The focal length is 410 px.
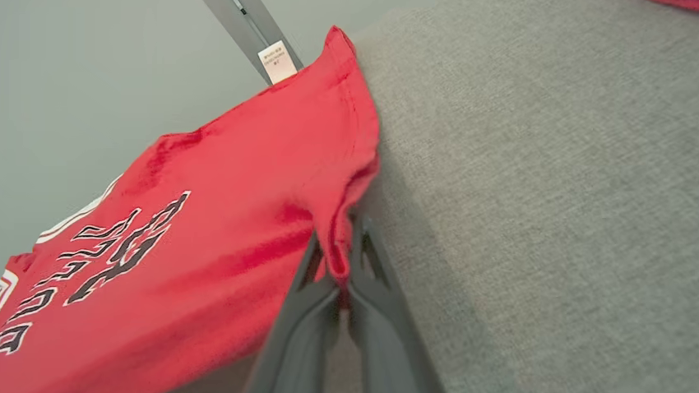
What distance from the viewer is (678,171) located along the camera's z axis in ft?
0.47

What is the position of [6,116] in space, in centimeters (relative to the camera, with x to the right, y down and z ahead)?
(-53.8, -12.6, 59.4)

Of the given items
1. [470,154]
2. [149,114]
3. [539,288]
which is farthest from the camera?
[149,114]

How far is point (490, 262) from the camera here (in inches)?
6.10

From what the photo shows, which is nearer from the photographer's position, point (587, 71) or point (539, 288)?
point (539, 288)

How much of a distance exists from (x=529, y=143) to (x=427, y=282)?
77mm

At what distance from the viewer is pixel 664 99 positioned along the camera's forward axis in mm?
164

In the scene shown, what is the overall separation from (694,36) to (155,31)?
58.3 centimetres

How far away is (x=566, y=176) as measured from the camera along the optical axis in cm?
16.3

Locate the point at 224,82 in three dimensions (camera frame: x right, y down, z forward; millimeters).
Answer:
(-192, -175, 610)

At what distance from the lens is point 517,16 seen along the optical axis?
250 millimetres

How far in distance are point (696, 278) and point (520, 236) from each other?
0.05 metres

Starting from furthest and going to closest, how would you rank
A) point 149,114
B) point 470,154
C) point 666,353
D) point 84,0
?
point 149,114 > point 84,0 > point 470,154 > point 666,353

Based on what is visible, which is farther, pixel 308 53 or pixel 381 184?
pixel 308 53

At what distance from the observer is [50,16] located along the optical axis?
0.51 m

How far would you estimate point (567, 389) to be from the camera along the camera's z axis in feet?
0.40

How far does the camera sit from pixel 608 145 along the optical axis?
0.534 feet

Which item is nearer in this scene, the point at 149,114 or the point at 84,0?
the point at 84,0

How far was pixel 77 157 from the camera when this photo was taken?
25.80 inches

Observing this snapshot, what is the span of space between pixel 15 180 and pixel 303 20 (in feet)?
1.88

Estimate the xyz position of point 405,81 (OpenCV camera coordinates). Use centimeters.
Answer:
(3.6, -7.3, 25.9)

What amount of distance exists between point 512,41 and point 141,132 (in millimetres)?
598
